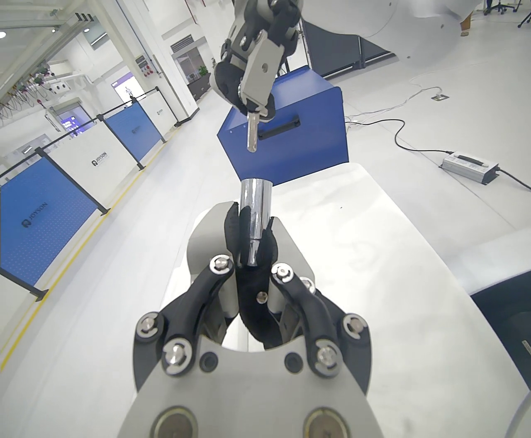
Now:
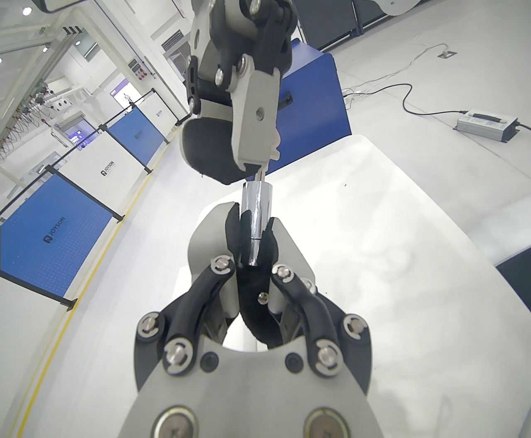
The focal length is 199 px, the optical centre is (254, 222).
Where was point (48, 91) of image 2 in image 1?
[49, 73]
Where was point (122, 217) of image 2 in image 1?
[107, 210]
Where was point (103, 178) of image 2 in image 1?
[93, 168]
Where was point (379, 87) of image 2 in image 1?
[374, 119]
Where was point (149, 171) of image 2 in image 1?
[142, 168]
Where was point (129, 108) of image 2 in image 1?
[129, 103]
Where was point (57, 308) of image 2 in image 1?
[25, 297]
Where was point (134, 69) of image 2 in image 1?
[141, 65]
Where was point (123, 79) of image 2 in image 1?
[127, 73]
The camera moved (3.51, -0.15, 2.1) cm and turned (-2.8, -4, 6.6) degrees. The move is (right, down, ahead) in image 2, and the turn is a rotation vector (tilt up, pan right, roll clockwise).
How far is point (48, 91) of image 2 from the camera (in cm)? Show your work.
Match in image 1: (49, 73)
Lens distortion: too large to triangulate
Depth ≈ 395.5 cm
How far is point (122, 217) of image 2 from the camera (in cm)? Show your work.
Match in image 1: (107, 210)
Lens distortion: small
Without the rotation = (107, 210) rotated by (2.8, 4, -6.6) degrees = (126, 216)
Disparity in x = 126 - 122 = 4 px, too small to triangulate
Depth ≈ 324.3 cm
